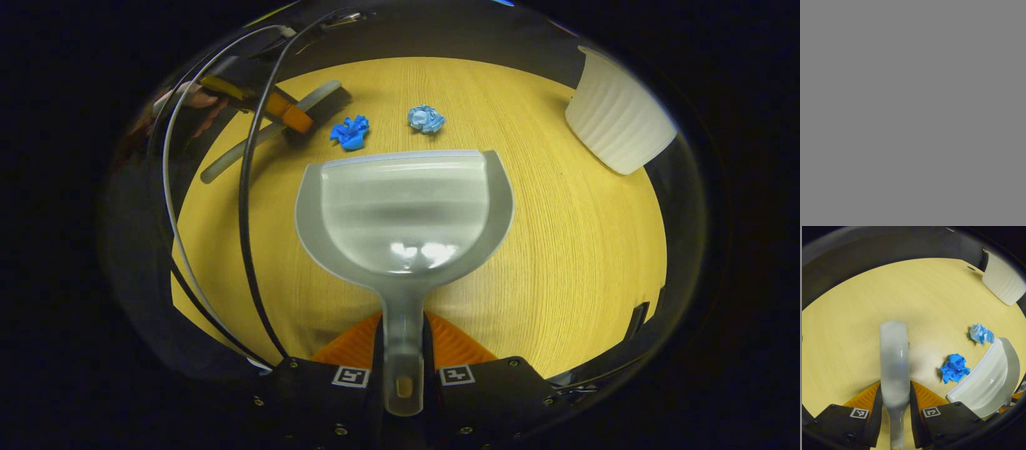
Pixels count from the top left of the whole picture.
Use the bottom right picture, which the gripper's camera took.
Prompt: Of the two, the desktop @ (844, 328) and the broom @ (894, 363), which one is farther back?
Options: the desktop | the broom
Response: the desktop

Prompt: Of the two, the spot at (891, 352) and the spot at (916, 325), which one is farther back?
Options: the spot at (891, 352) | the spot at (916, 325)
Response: the spot at (916, 325)

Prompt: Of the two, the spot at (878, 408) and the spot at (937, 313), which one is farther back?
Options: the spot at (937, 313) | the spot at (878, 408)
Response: the spot at (937, 313)

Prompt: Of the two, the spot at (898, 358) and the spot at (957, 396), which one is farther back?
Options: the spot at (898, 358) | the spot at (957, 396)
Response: the spot at (957, 396)

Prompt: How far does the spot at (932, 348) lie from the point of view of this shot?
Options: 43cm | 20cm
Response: 20cm

